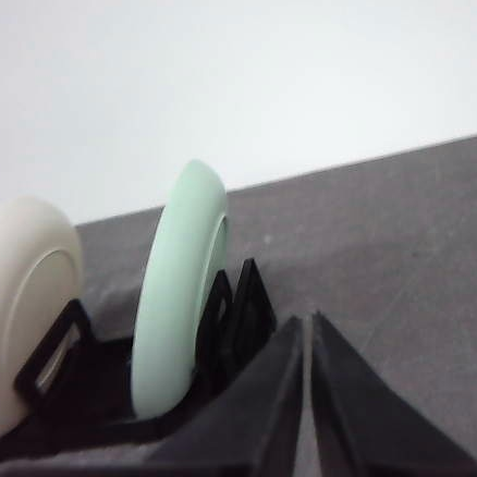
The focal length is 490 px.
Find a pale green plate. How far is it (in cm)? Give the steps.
Position in the image: (188, 251)
Edges: (143, 417), (212, 170)
Size in the image = √((212 − 143)² + (417 − 170)²) = 256 px
Actual size ≈ 17.6 cm
Depth = focal length × actual size ÷ size in the image = 490 × 17.6 ÷ 256 = 33.7 cm
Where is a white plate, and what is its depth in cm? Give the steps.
Position in the image: (16, 272)
Edges: (15, 200), (15, 426)
Size in the image = 426 − 200 = 226 px
Actual size ≈ 17.4 cm
Depth = focal length × actual size ÷ size in the image = 490 × 17.4 ÷ 226 = 37.7 cm
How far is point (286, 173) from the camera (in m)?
0.792
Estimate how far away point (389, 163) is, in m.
0.735
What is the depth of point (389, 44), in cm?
69.6
